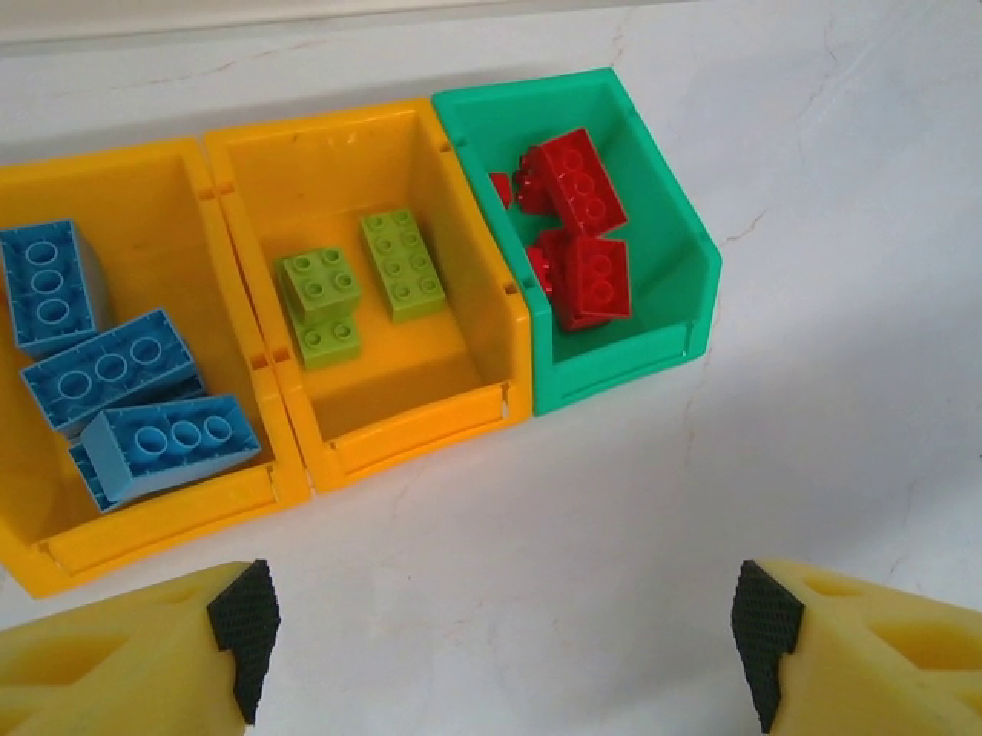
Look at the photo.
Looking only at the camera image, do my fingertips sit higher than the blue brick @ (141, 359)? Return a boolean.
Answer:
False.
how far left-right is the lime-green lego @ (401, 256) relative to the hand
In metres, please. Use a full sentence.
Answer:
The lateral shift required before the jaws line up with the lime-green lego @ (401, 256) is 0.06 metres left.
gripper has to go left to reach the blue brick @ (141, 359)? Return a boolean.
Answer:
True
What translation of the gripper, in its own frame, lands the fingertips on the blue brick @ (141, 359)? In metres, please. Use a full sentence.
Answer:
The TCP reaches the blue brick @ (141, 359) after a tool-frame translation of 0.17 metres left, 0.05 metres down and 0.18 metres forward.
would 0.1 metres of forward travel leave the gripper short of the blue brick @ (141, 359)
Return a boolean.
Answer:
True
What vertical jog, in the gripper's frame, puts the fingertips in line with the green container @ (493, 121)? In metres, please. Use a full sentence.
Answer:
In gripper coordinates, the vertical correction needed to align with the green container @ (493, 121) is 0.05 metres up.
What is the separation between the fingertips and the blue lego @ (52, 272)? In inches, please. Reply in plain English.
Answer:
Straight-line range from the fingertips to the blue lego @ (52, 272): 11 inches.
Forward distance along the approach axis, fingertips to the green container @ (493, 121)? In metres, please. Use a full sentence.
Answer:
The axial distance from the jaws to the green container @ (493, 121) is 0.31 metres.
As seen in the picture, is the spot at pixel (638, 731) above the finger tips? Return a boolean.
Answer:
False.
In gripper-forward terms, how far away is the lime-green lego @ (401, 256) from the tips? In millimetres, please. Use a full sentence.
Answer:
Projected onto the approach axis, the distance from the fingertips to the lime-green lego @ (401, 256) comes to 276 millimetres.
